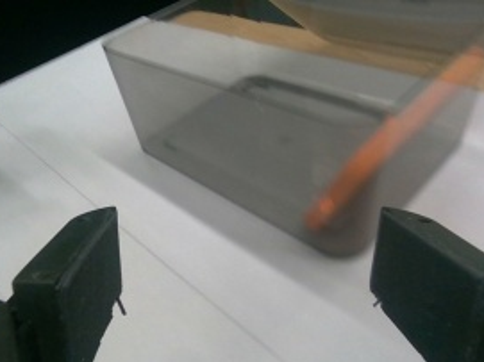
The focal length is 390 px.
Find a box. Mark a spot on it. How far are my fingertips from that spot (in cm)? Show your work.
Where the fingertips would meet: at (242, 235), depth ≈ 11.2 cm
Box: at (272, 109), depth ≈ 19.3 cm
Forward = object depth − fingertip depth = 19.3 − 11.2 = 8.1 cm
Right of the fingertips ≈ 2.1 cm
Down from the fingertips ≈ -5.8 cm
Total distance = √(forward² + right² + down²) = √(8.1² + 2.1² + (-5.8)²) = 10.2 cm
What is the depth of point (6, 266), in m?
0.28
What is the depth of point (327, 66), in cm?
41.1
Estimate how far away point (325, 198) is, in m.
0.21
